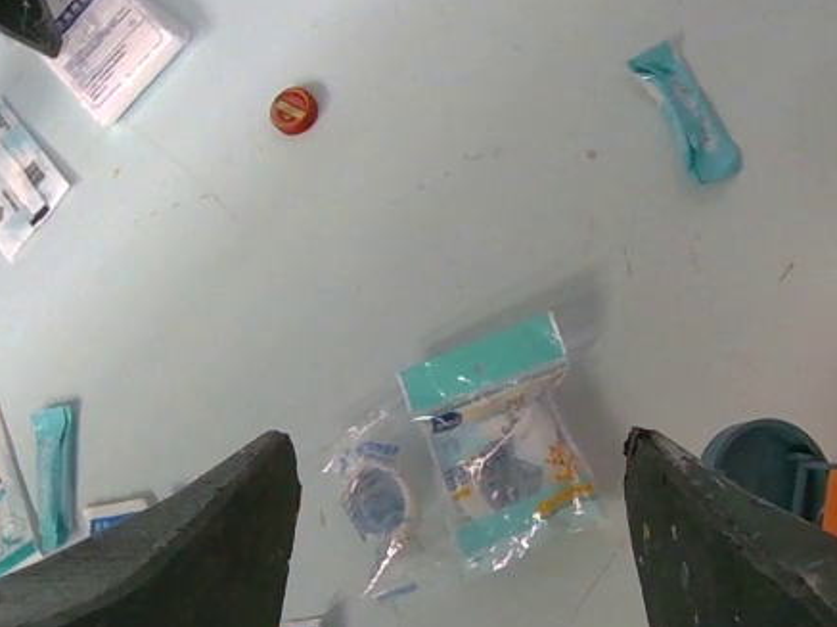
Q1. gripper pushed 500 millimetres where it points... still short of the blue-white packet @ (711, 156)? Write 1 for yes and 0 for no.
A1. 0

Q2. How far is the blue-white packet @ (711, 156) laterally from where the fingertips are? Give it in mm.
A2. right: 111 millimetres

